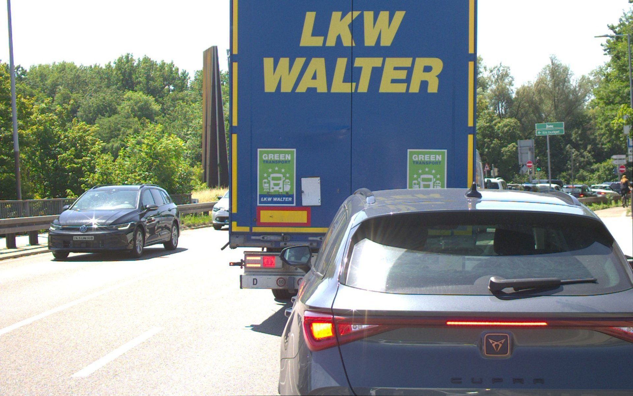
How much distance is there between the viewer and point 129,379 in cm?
863

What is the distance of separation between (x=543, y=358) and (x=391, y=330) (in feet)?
1.91

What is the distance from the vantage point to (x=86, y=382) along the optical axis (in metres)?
8.53

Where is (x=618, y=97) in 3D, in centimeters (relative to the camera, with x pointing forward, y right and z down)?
(6176, 1661, -523)

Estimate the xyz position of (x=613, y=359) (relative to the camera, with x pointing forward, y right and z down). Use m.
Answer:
(4.18, 1.10, 0.61)

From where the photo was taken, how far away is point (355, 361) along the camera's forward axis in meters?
4.26

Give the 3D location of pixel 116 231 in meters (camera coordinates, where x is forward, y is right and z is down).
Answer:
(22.42, -3.92, 0.74)

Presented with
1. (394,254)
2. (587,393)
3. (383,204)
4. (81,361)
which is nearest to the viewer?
(587,393)

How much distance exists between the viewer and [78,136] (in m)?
47.2

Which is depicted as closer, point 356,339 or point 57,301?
point 356,339

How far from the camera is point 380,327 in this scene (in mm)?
4209

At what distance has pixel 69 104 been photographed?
48.2 metres

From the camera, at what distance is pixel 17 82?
3567cm

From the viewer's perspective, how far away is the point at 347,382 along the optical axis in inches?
169

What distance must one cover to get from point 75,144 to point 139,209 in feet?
82.2

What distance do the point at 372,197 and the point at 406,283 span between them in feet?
4.97

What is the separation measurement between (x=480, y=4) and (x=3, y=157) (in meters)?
26.4

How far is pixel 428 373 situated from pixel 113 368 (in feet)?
17.7

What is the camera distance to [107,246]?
22.5m

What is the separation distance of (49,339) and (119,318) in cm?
170

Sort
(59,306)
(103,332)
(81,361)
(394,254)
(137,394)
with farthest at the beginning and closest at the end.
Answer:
(59,306)
(103,332)
(81,361)
(137,394)
(394,254)

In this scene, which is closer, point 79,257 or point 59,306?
point 59,306

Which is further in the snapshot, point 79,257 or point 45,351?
point 79,257
